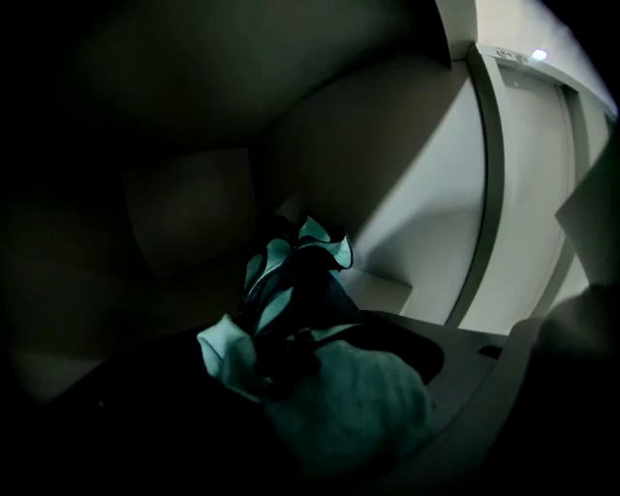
From the look of it, the point at (418, 202) is 10.4 cm from the camera.
The point at (418, 202) and the point at (442, 189) sit about 2.2 cm from each other.
The range from the camera to the point at (406, 124) is 8.2 cm.
The distance between the lens and the point at (442, 189) is 8.7 cm.
